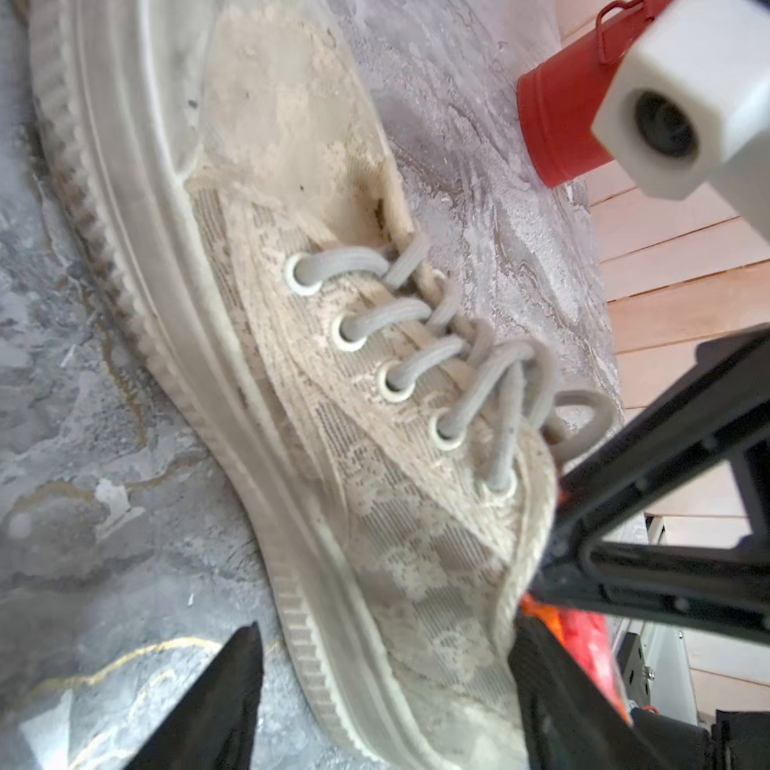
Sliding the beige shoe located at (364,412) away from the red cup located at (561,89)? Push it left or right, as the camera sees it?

Left

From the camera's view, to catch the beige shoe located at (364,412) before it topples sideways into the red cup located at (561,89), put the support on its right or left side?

Right

